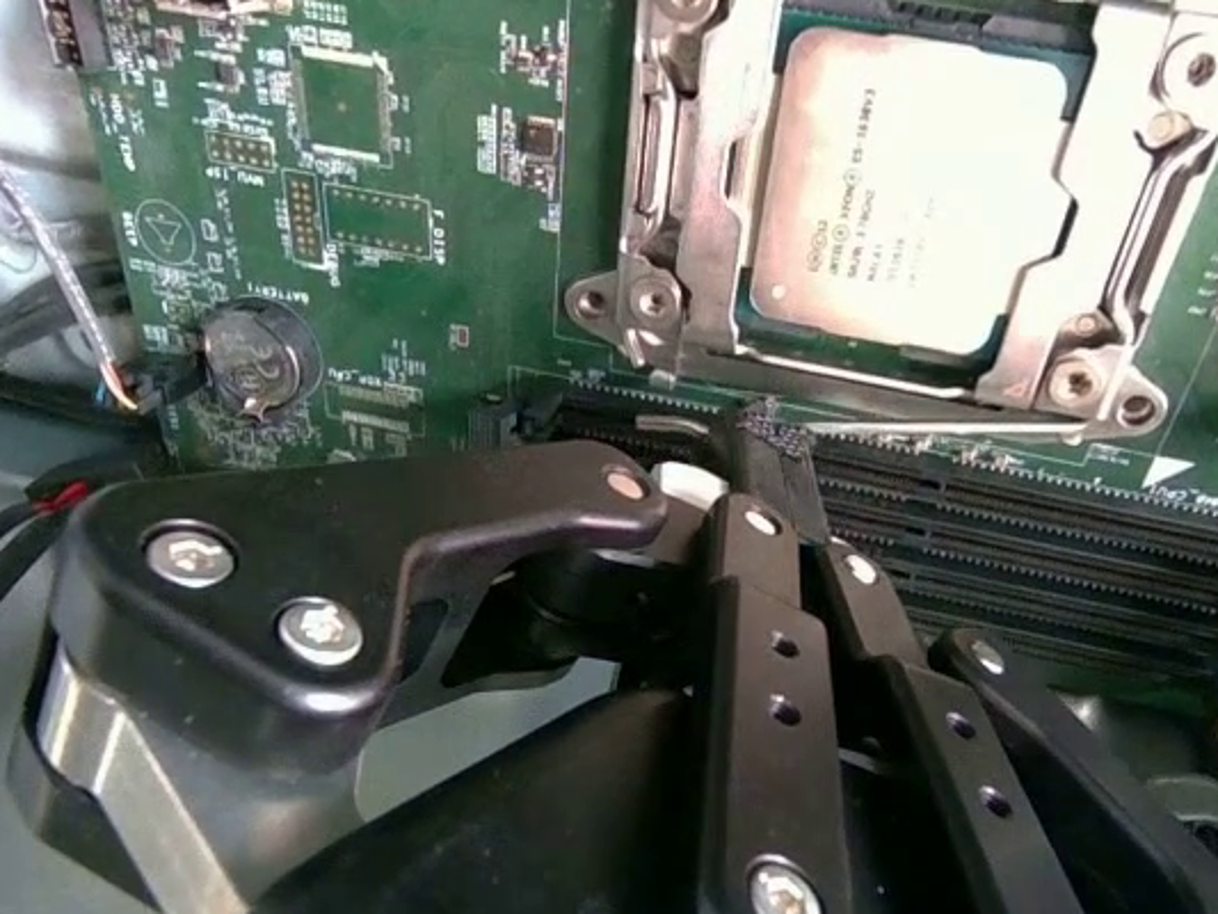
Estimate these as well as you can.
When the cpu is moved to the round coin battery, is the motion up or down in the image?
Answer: down
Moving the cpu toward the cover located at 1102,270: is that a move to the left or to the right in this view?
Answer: right
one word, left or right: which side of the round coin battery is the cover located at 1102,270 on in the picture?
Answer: right
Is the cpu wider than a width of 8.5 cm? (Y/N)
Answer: N.
